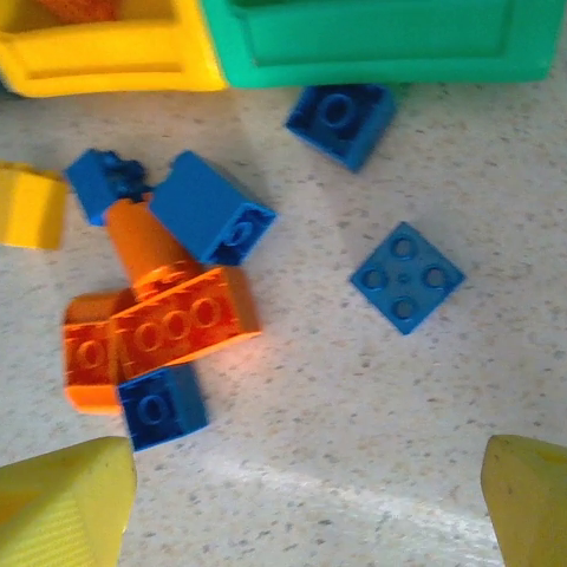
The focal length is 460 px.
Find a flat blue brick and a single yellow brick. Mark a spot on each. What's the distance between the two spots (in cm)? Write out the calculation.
Flat blue brick: at (406, 277), depth ≈ 17.1 cm
Single yellow brick: at (18, 204), depth ≈ 23.3 cm
Offset across the image ≈ 18.7 cm
Depth offset = 23.3 - 17.1 = 6.2 cm
Distance = √(offset across the image² + depth offset²) = √(18.7² + 6.2²) = 19.7 cm
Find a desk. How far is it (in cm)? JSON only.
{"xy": [512, 390], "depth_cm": 17.7}
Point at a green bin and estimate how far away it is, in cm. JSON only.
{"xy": [393, 47], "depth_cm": 15.9}
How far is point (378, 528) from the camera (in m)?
0.194
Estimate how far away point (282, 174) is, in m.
0.213
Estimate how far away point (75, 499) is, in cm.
7.1
